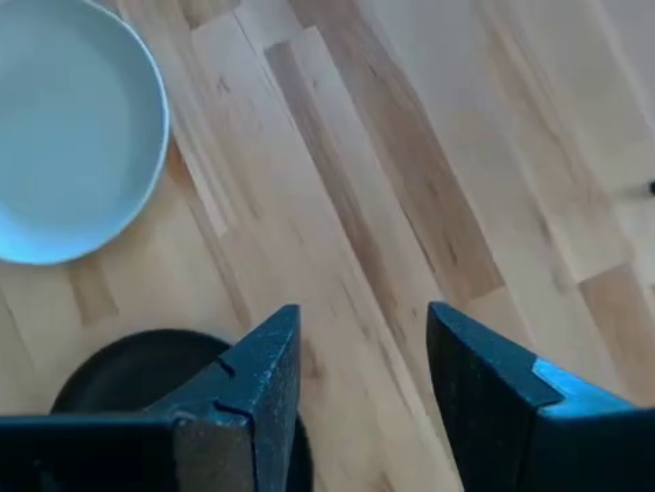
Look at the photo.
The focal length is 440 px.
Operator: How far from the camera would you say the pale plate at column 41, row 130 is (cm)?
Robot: approximately 34.0 centimetres
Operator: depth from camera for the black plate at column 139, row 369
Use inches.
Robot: approximately 12.6 inches
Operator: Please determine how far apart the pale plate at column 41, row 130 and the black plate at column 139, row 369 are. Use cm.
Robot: approximately 20.0 centimetres
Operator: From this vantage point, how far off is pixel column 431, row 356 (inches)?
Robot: approximately 3.8 inches
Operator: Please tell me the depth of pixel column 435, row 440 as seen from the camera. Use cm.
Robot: approximately 31.3 centimetres
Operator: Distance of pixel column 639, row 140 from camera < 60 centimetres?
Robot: yep
